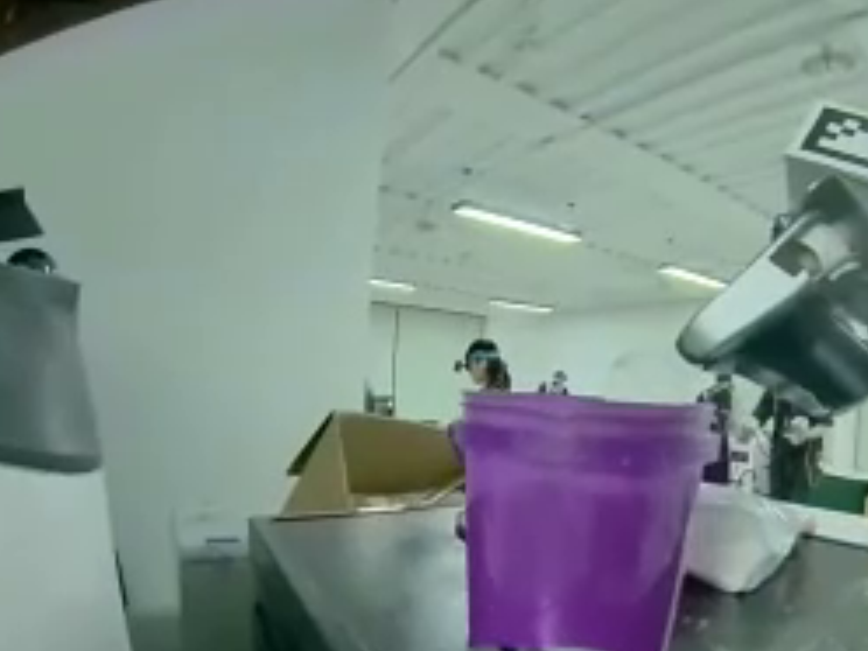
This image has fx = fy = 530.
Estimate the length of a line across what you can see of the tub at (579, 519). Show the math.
Real size ≈ 12.7 cm
Opposite edges: (467, 516), (686, 535)
Size in pixels = √((686 - 467)² + (535 - 516)²) = 220 px
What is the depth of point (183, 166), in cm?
122.8
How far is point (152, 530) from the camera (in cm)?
127.2
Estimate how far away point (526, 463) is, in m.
0.279
